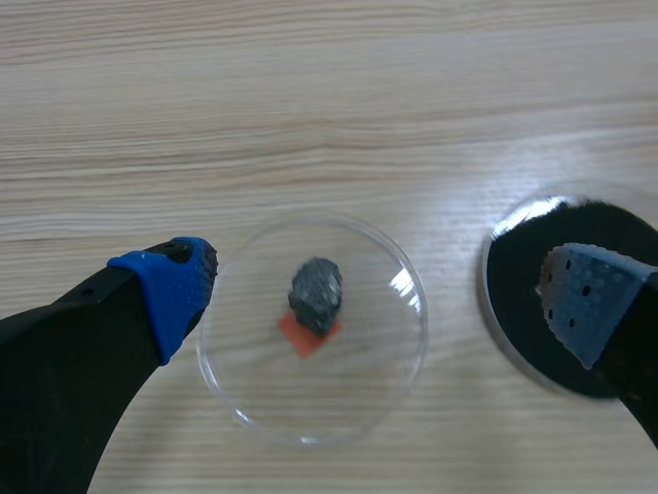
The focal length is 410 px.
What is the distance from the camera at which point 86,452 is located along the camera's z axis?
0.071 meters

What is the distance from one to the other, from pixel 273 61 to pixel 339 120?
2.08 inches

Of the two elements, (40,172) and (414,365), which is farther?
(40,172)

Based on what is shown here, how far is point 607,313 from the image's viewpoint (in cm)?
8.5

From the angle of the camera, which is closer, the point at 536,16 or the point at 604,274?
the point at 604,274

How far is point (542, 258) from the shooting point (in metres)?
0.171

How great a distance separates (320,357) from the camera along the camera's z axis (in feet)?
0.532

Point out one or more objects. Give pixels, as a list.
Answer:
- clear dish (247, 362)

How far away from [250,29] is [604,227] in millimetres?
206

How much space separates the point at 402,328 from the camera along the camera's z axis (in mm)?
164

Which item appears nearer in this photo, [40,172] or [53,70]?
[40,172]

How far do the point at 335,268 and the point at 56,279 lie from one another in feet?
0.410

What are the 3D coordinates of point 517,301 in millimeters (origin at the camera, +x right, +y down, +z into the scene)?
(76, 19, 165)

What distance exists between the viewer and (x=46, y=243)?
0.185m

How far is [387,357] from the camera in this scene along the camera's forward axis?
0.161 meters

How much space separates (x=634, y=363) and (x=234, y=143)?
0.178 m

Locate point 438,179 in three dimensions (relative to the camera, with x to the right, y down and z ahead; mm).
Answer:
(49, -35, 187)

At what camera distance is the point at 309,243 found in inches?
7.04
